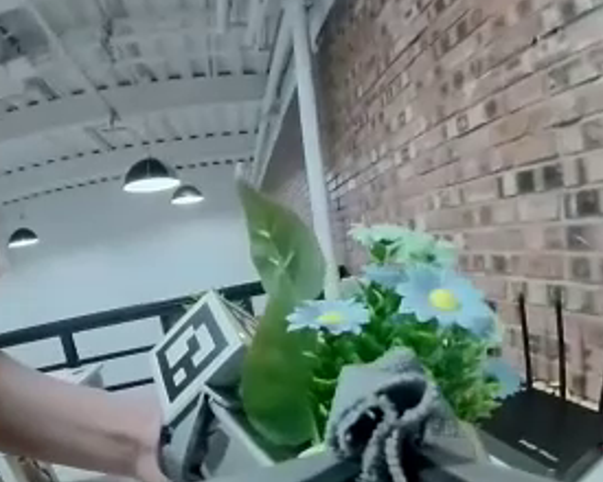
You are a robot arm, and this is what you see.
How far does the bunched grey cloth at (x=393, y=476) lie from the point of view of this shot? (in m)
~0.079 m.

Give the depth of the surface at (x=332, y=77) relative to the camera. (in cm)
~170.9 cm.

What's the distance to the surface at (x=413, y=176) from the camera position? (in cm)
~103.9 cm.

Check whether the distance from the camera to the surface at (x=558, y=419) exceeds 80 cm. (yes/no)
No.

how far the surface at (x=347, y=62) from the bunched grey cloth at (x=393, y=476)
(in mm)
~1683 mm.

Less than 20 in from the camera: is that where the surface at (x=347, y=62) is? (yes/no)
No.

